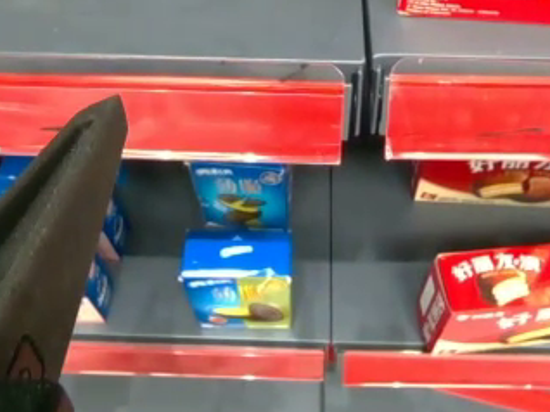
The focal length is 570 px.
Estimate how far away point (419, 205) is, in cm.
66.1
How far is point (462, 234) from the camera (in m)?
0.638
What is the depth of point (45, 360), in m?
0.085
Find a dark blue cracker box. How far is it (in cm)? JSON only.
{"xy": [237, 262], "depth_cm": 48.9}
